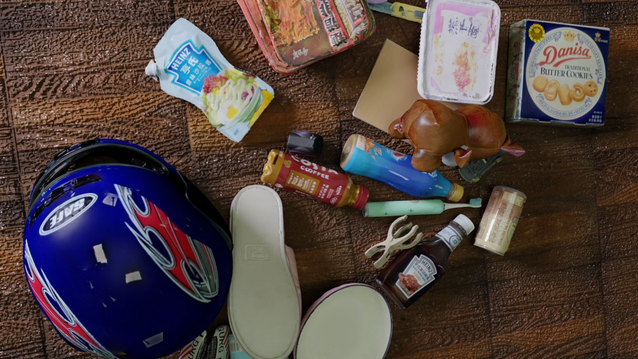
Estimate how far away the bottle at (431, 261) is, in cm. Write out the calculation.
Opposite edges: (388, 295), (470, 220)
True size ≈ 19.6 cm
Size in pixels = √((470 − 388)² + (295 − 220)²) = 111 px
Focal length ≈ 460 px
Distance = focal length × true size / size in pixels = 460 × 19.6 / 111 = 81.2 cm
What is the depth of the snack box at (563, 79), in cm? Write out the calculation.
Opposite edges: (557, 22), (557, 124)
True size ≈ 18.8 cm
Size in pixels = 124 − 22 = 102 px
Distance = focal length × true size / size in pixels = 460 × 18.8 / 102 = 84.8 cm
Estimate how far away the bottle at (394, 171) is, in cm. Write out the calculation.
Opposite edges: (342, 149), (463, 193)
True size ≈ 21.8 cm
Size in pixels = √((463 − 342)² + (193 − 149)²) = 129 px
Distance = focal length × true size / size in pixels = 460 × 21.8 / 129 = 77.7 cm
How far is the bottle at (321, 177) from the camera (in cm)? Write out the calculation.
Opposite edges: (264, 164), (367, 198)
True size ≈ 17.8 cm
Size in pixels = √((367 − 264)² + (198 − 164)²) = 108 px
Distance = focal length × true size / size in pixels = 460 × 17.8 / 108 = 75.8 cm
